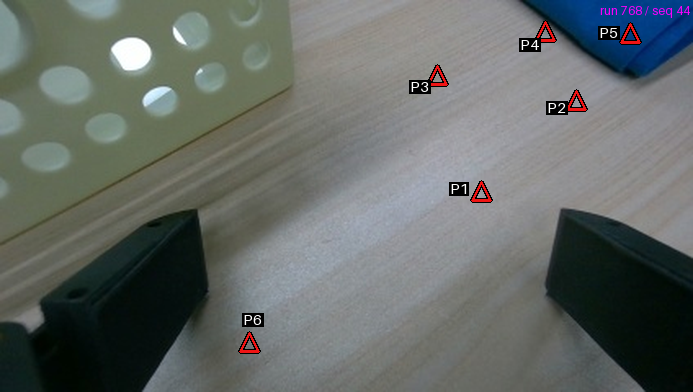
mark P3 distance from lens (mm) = 132
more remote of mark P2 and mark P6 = mark P2
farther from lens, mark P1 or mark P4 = mark P4
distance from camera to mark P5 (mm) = 126
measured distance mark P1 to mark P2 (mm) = 56
